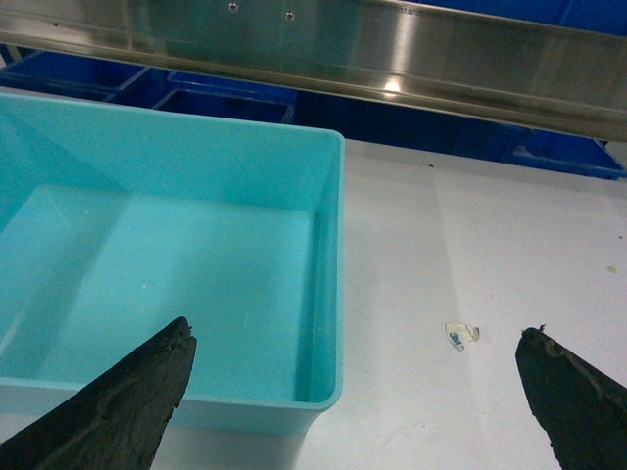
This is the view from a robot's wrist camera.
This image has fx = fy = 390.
### Please report the left/right offset of the light turquoise blue bin from the gripper.
A. right by 0.190 metres
B. left by 0.190 metres
B.

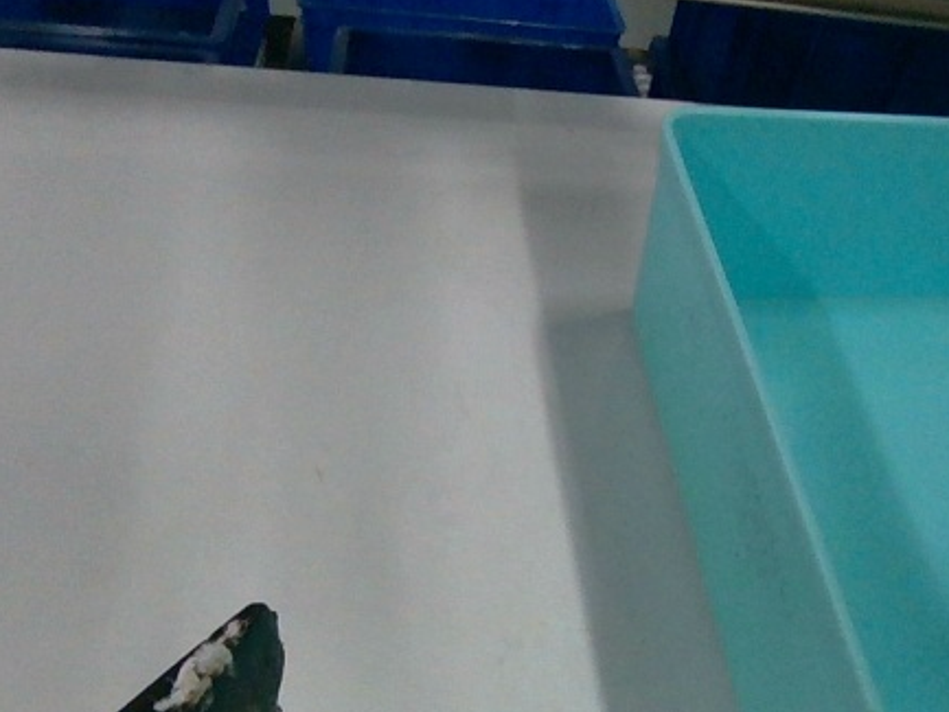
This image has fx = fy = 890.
### Please report the left/right offset of the light turquoise blue bin from the gripper.
A. left by 0.173 metres
B. right by 0.173 metres
B.

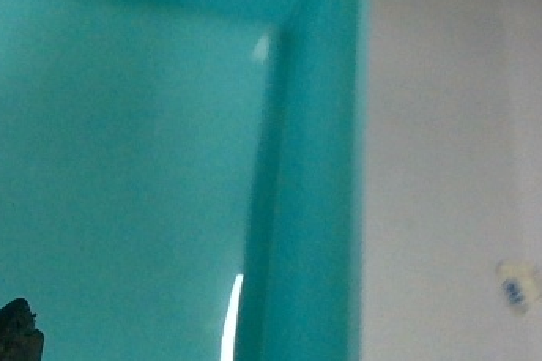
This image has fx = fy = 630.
### Please report the left/right offset of the light turquoise blue bin from the gripper.
A. right by 0.115 metres
B. left by 0.115 metres
B.

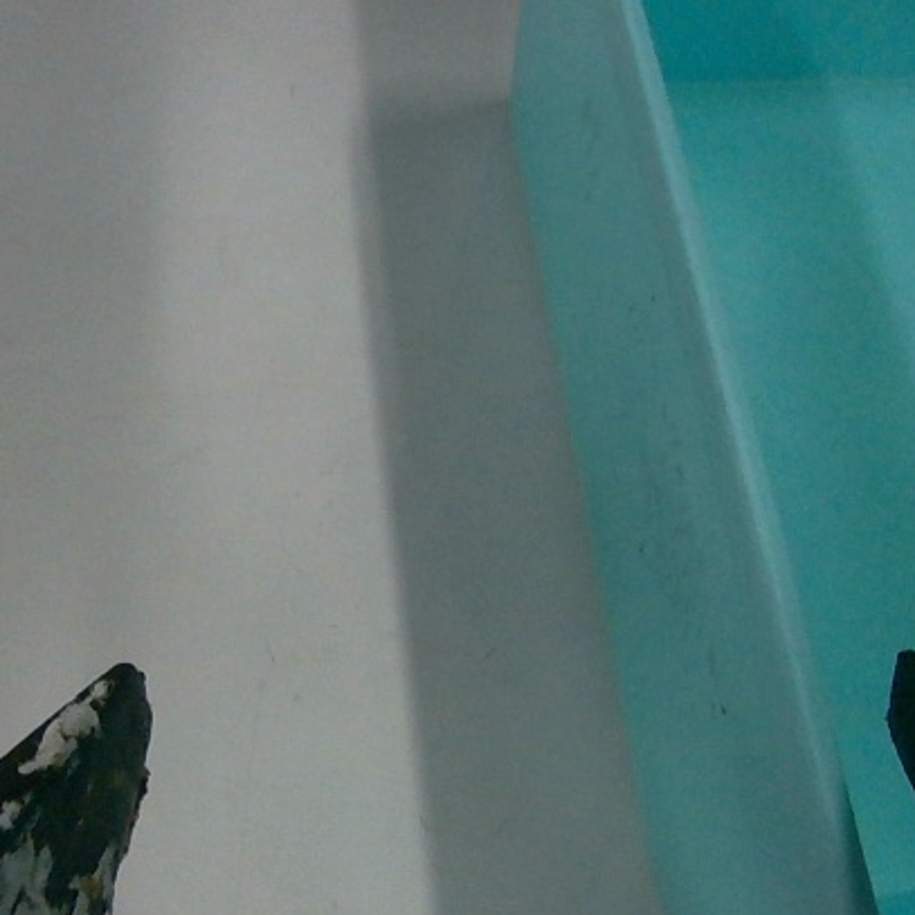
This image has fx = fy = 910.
### Please report the left/right offset of the light turquoise blue bin from the gripper.
A. right by 0.107 metres
B. left by 0.107 metres
A.

